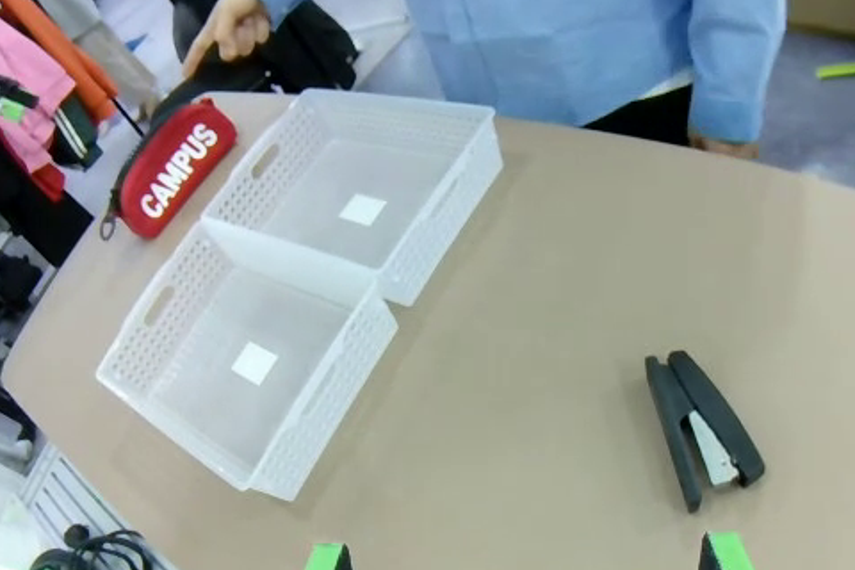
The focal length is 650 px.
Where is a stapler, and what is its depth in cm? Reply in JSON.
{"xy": [692, 410], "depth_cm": 46.5}
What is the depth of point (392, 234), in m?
0.664
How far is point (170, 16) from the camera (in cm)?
328.2
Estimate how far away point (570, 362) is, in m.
0.539
